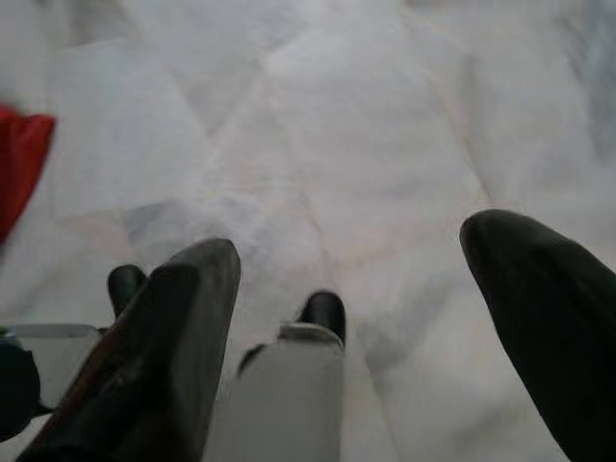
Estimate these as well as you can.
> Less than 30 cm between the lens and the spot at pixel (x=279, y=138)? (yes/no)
no
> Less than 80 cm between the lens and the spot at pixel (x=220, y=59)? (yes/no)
yes
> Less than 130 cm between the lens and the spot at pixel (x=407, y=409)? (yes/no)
yes
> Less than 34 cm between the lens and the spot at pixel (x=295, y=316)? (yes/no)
no
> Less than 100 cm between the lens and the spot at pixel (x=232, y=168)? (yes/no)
yes
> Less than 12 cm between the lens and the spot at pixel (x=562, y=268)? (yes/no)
yes
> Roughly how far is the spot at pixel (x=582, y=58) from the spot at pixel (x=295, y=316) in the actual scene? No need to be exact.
61 cm
